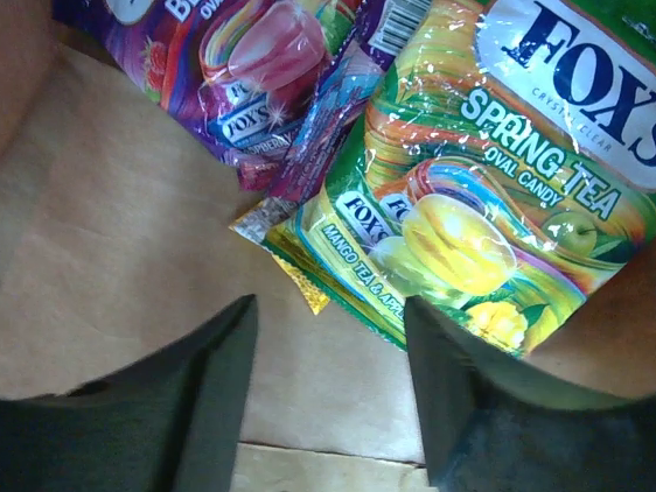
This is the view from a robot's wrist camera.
Which is more close to camera, the spot at pixel (500, 427) or the spot at pixel (402, 30)? the spot at pixel (500, 427)
Say the depth of the spot at pixel (488, 155). A rough figure will do. 168 mm
Looking from the camera, how much further away is the spot at pixel (569, 202) than the spot at pixel (168, 457)? A rough figure will do. 99 mm
Can you tell how far the spot at pixel (517, 223) is from the camera? A rough figure will do. 177 mm
